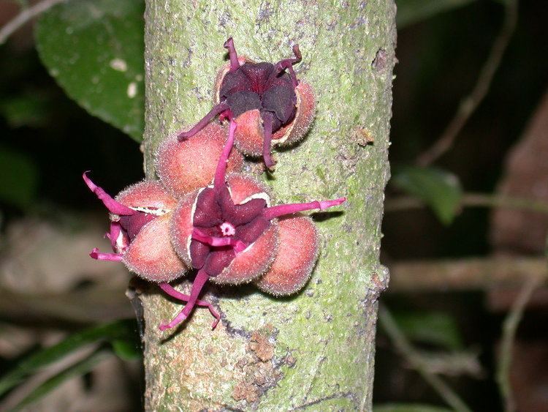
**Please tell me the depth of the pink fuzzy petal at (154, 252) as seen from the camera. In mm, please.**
226 mm

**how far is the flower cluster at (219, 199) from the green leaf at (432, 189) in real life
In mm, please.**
216 mm

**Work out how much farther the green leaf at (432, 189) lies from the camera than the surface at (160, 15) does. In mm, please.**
181 mm

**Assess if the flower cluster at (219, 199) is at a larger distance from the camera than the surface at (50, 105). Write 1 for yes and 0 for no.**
0

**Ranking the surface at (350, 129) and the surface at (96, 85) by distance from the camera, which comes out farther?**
the surface at (96, 85)

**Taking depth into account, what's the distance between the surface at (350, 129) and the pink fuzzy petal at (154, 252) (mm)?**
52 mm

